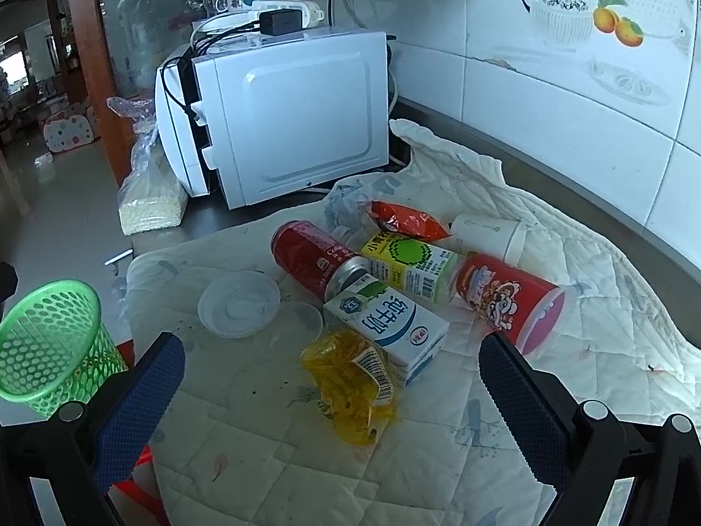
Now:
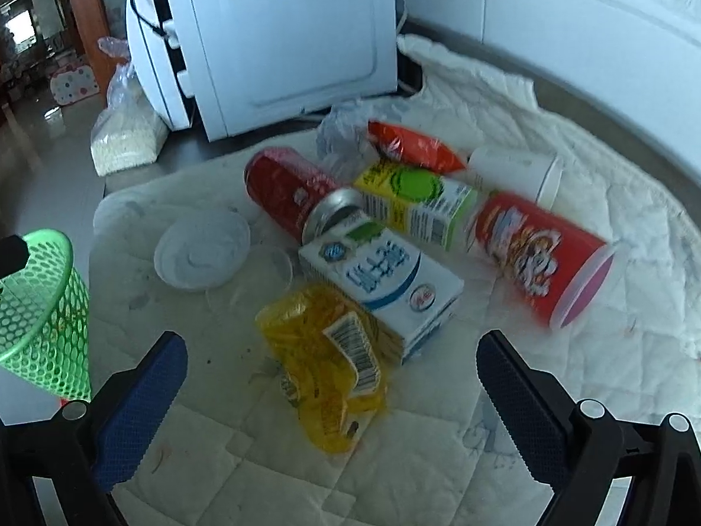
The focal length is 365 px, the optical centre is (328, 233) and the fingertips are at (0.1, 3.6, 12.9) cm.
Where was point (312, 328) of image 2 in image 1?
[341, 360]
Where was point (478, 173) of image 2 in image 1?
[458, 238]
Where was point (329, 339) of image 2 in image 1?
[356, 365]
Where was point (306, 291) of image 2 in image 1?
[335, 334]
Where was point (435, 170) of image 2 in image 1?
[423, 239]
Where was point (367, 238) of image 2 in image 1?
[375, 294]
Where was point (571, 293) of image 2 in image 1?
[528, 327]
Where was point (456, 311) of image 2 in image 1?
[444, 346]
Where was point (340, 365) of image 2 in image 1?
[367, 381]
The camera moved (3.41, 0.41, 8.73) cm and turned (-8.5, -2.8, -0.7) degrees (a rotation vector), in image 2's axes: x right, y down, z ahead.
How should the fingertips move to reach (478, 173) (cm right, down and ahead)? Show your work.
Match in image 1: (458, 238)
Lens distortion: too large to triangulate
Depth by eye: about 31.7 cm
Right of the camera: about 14.0 cm
Down from the camera: about -5.6 cm
Offset = (right, down, depth) - fingertips = (14.0, -5.6, 31.7) - (0.1, 3.6, 12.9) = (13.9, -9.2, 18.8) cm
If I closed now, would that point be between the fingertips? no
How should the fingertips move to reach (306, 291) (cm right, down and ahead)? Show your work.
Match in image 1: (335, 334)
Lens distortion: small
With the camera's turn undone = (335, 334) rotated by (8.5, 2.8, 0.7) degrees = (352, 278)
Disparity in x = 352 - 306 = 46 px
Pixels from centre = 352 - 328 = 24 px
Depth = (focal length * move right - pixels from centre * move ahead) / disparity = (365 * 3.41 - 24 * 8.73) / 46 = (1244.65 - 209.52) / 46 = 1035.13 / 46 = 22.5 cm
Right of the camera = (x - centre x) * depth / focal length = (306 - 328) * 22.5 / 365 = -1.4 cm
Down from the camera = (y - centre y) * depth / focal length = (291 - 233) * 22.5 / 365 = 3.6 cm
Offset = (right, down, depth) - fingertips = (-1.4, 3.6, 22.5) - (0.1, 3.6, 12.9) = (-1.5, 0.0, 9.6) cm
If I closed now, would that point be between the fingertips? no
